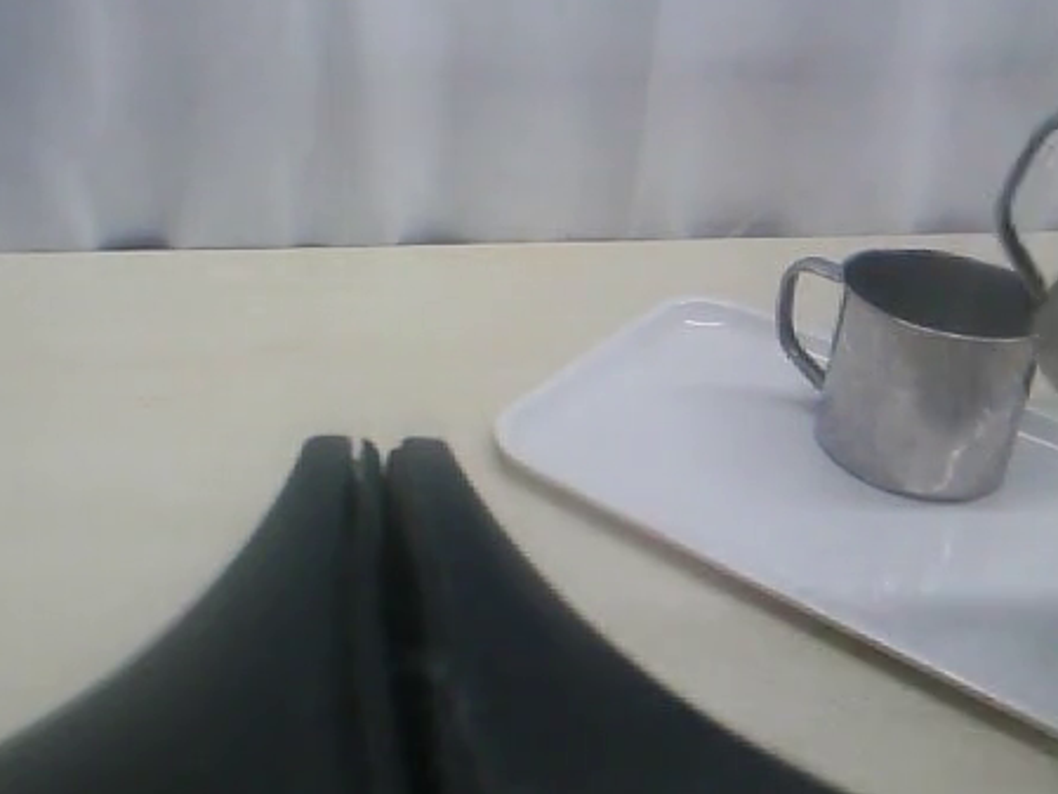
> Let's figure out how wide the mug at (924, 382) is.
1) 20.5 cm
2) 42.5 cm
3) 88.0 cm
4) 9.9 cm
4
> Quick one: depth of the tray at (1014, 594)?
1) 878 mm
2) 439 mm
2
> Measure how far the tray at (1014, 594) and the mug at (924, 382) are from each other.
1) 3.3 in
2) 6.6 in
1
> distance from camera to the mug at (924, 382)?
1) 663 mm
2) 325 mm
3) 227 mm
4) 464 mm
4
